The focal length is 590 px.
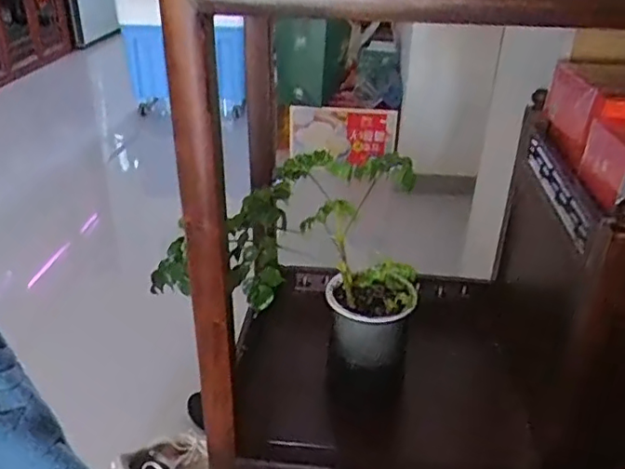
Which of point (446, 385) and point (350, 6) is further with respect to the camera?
point (446, 385)

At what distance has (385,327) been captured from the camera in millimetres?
699

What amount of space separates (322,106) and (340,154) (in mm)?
260

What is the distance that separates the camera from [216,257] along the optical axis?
534 mm

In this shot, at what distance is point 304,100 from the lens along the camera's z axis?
2.46m

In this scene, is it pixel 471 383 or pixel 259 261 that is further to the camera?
pixel 471 383

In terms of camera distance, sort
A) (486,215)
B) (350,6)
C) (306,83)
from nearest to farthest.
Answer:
(350,6)
(486,215)
(306,83)

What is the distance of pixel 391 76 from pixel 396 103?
0.614ft

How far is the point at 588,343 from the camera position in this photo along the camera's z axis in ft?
1.90

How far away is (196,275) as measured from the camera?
546mm

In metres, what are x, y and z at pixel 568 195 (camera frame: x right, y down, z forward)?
(0.259, -0.039, 0.605)

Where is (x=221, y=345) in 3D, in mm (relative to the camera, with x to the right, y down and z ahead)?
(-91, 112, 594)

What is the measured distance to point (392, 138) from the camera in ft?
8.70

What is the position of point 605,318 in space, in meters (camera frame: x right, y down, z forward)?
(0.268, 0.077, 0.544)

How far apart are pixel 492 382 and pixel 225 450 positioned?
0.38m

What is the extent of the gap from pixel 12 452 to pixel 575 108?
0.66m

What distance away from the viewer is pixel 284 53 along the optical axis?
7.226ft

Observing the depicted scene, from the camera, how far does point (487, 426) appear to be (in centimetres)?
80.0

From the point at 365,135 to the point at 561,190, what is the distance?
1989 mm

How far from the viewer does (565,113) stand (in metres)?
0.74

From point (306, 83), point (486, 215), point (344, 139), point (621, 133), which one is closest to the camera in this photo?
point (621, 133)

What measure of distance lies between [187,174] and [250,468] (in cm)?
36.6

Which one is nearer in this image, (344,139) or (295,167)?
(295,167)
